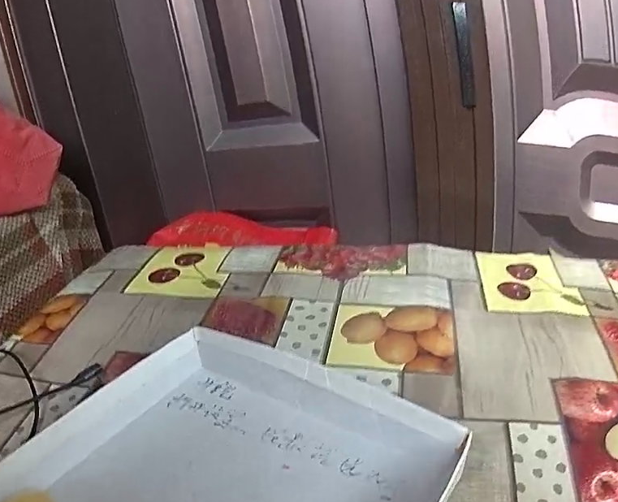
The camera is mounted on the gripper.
the surface at [131, 446] distance from viewpoint: 34 centimetres
3D distance between the surface at [191, 138] and the surface at [75, 173]: 23 centimetres
the surface at [427, 221] observed depth: 73 centimetres
measured distance the surface at [131, 446] to the surface at [231, 359]: 11 centimetres
range the surface at [151, 97] to the surface at [427, 221]: 54 centimetres
closer to camera (the surface at [231, 359] vs the surface at [75, 173]): the surface at [231, 359]
depth difference (the surface at [151, 97] farther than the surface at [352, 434]): 54 centimetres
